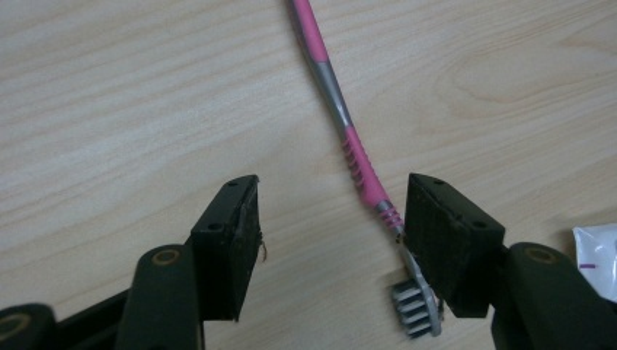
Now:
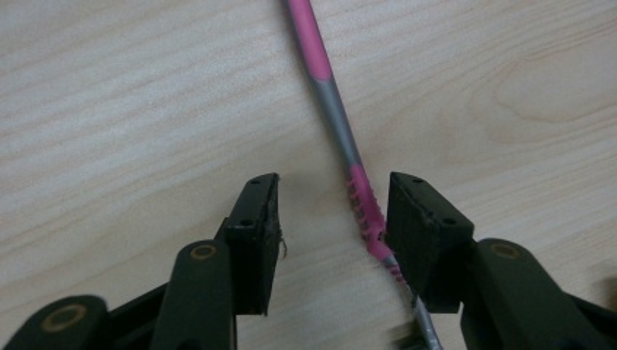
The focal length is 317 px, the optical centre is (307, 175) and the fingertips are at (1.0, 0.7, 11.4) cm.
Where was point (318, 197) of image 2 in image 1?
[319, 158]
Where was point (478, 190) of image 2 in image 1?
[447, 155]
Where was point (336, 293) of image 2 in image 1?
[333, 244]
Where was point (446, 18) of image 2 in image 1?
[412, 23]
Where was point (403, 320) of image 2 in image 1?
[396, 266]
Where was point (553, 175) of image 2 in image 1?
[507, 144]
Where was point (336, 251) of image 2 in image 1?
[336, 205]
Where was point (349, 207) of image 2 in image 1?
[347, 167]
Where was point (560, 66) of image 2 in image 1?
[502, 60]
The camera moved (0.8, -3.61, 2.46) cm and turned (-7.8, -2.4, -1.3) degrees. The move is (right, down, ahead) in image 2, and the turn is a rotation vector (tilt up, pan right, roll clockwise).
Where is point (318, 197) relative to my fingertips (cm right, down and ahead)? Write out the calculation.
Same point in image 1: (319, 158)
Lens distortion: small
Without the rotation = (319, 158) rotated by (7.8, 2.4, 1.3) degrees = (334, 114)
Disparity in y = 114 - 197 = -83 px
Pixels from centre = 114 - 175 = -61 px
Depth = (focal length · move down - pixels from centre · move ahead) / disparity = (317 · (-3.61) - (-61) · 2.46) / (-83) = (-1144.37 - (-150.06)) / (-83) = -994.31 / (-83) = 12.0 cm
Right of the camera = (x - centre x) · depth / focal length = (318 - 307) · 12.0 / 317 = 0.4 cm
Down from the camera = (y - centre y) · depth / focal length = (197 - 175) · 12.0 / 317 = 0.8 cm
From the fingertips = (right, down, depth) - fingertips = (0.4, 0.8, 12.0) - (1.0, 0.7, 11.4) = (-0.6, 0.1, 0.6) cm
Is that point where the fingertips would close? yes
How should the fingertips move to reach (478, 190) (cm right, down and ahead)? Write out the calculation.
Same point in image 1: (447, 155)
Lens distortion: small
Without the rotation = (447, 155) rotated by (7.8, 2.4, 1.3) degrees = (467, 114)
Disparity in y = 114 - 190 = -76 px
Pixels from centre = 114 - 175 = -61 px
Depth = (focal length · move down - pixels from centre · move ahead) / disparity = (317 · (-3.61) - (-61) · 2.46) / (-76) = (-1144.37 - (-150.06)) / (-76) = -994.31 / (-76) = 13.1 cm
Right of the camera = (x - centre x) · depth / focal length = (478 - 307) · 13.1 / 317 = 7.1 cm
Down from the camera = (y - centre y) · depth / focal length = (190 - 175) · 13.1 / 317 = 0.6 cm
From the fingertips = (right, down, depth) - fingertips = (7.1, 0.6, 13.1) - (1.0, 0.7, 11.4) = (6.1, -0.1, 1.7) cm
Is that point where the fingertips would close? no
